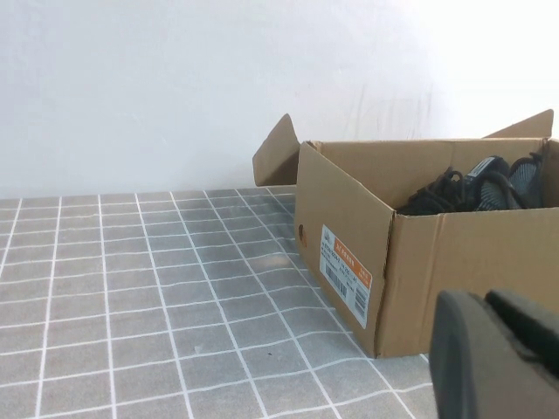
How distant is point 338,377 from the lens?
39.8cm

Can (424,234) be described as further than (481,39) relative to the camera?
No

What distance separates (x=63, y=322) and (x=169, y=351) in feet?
0.339

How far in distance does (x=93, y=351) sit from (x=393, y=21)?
0.605 m

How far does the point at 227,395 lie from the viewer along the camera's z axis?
376mm

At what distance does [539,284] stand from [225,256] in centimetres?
30.4

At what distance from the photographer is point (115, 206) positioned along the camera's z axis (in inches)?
27.51

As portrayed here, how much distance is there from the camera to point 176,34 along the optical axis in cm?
67.3

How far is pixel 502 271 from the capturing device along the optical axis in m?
0.419

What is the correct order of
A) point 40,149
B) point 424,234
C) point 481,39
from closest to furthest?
point 424,234, point 40,149, point 481,39

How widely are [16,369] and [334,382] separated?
0.235m

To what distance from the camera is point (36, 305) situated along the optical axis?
0.474 metres

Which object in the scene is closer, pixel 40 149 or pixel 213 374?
pixel 213 374

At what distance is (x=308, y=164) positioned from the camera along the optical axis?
536 mm

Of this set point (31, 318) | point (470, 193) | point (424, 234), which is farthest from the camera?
point (470, 193)

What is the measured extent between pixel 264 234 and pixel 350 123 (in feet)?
0.889

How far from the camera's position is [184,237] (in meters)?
0.618

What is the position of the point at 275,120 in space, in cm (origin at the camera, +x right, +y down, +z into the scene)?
(-0.1, -14.5, 76.5)

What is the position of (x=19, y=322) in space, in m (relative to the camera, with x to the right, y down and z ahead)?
(-0.216, 0.085, 0.450)

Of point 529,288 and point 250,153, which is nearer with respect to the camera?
point 529,288

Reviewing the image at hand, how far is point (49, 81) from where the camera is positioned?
647 millimetres

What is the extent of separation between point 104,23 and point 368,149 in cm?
35.1

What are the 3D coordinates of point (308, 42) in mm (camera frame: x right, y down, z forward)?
(45, -247, 734)
